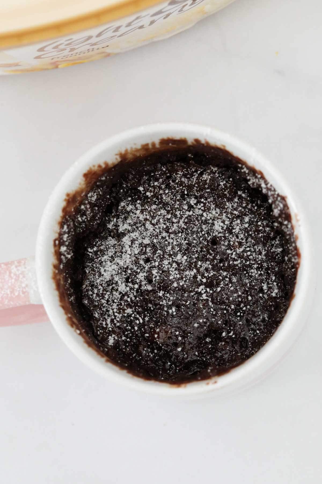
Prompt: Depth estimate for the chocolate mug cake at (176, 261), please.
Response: 25.9 centimetres

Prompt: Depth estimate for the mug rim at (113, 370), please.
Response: 24.8 centimetres

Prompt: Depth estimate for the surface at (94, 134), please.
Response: 29.7 centimetres

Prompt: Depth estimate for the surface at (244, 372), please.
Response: 23.8 centimetres

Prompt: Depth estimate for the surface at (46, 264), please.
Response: 25.1 centimetres

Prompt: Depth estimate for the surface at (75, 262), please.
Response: 26.3 centimetres

